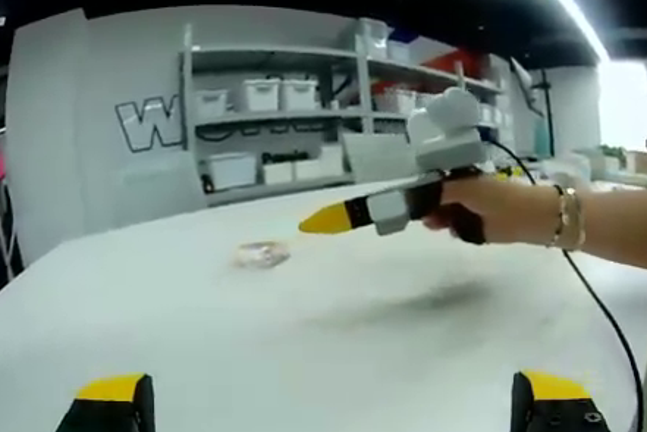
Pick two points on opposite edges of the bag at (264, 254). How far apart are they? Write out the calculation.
True size: about 8.2 cm
Opposite edges: (235, 254), (289, 254)
Size in the image = 289 - 235 = 54 px
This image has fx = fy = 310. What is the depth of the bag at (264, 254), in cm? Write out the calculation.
Distance = focal length * true size / size in the image = 310 * 8.2 / 54 = 47.1 cm
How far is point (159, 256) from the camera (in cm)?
55.2
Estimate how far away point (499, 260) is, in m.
0.382
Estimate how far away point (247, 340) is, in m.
0.258
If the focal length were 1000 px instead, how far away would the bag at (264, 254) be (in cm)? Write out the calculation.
Distance = focal length * true size / size in the image = 1000 * 8.2 / 54 = 151.9 cm
